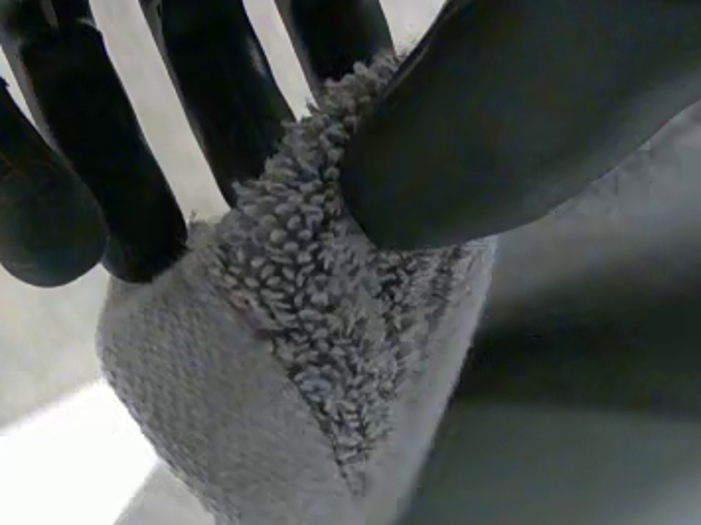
### Is the spot at pixel (30,518) nearer to the camera than the spot at pixel (72,393), or the other way round?
The spot at pixel (30,518) is in front.

### Can you tell me which is farther away, the spot at pixel (160,115) or the spot at pixel (93,447)?
Looks like the spot at pixel (160,115).

### How far back from the lens is the spot at pixel (2,518)?
48.6 cm or so.

### From the camera, how far is the spot at pixel (87,338)?
The depth is 67.8 cm.

